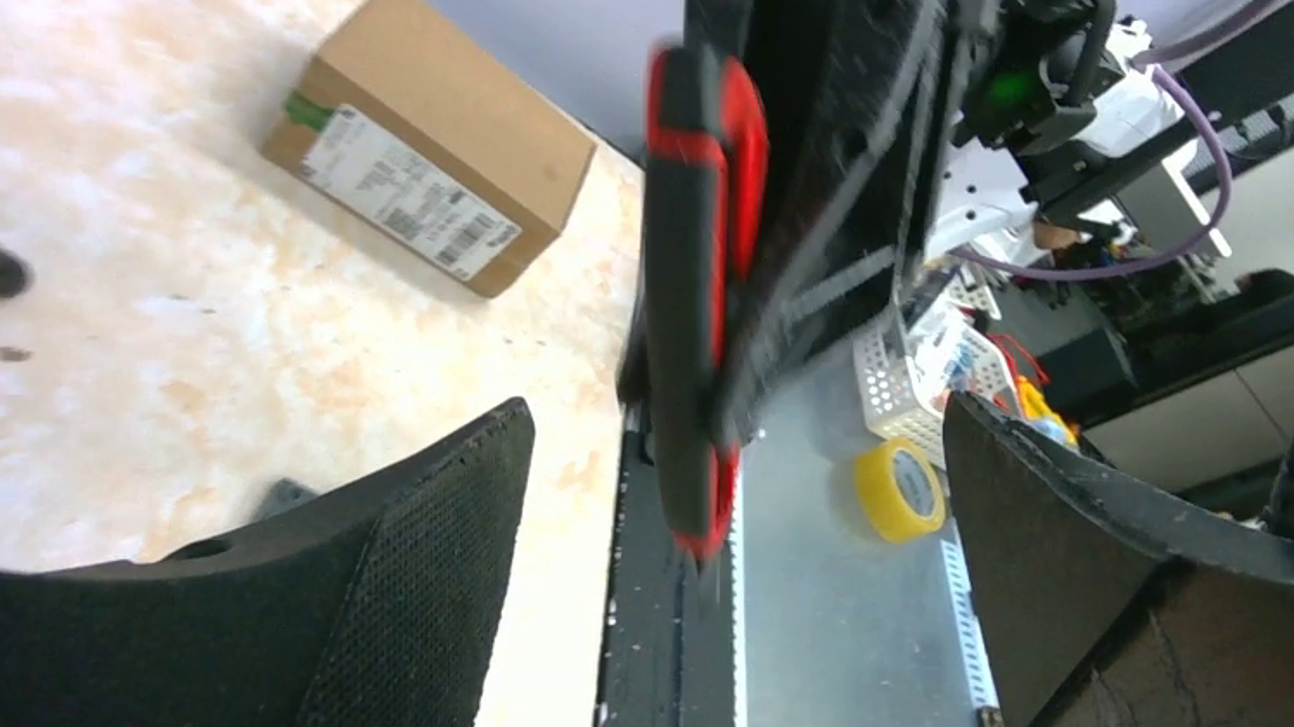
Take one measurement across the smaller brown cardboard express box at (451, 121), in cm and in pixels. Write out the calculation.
Real span ≈ 14.4 cm
Edge pixels: (382, 230), (492, 58)
Span in pixels = √((492 − 382)² + (230 − 58)²) = 204 px
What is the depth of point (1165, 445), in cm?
408.2
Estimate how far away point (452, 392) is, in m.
0.500
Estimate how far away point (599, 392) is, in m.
0.601
